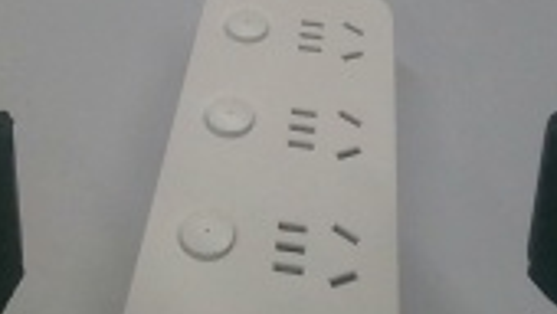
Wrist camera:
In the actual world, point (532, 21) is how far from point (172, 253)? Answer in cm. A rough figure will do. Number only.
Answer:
21
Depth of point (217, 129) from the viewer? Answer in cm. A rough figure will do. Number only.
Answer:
21
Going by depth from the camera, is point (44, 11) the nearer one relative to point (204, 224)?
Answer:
No.
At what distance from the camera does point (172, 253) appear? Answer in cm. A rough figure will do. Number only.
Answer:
18
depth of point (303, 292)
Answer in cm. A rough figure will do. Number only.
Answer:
18
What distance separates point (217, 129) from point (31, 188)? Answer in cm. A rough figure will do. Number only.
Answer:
7
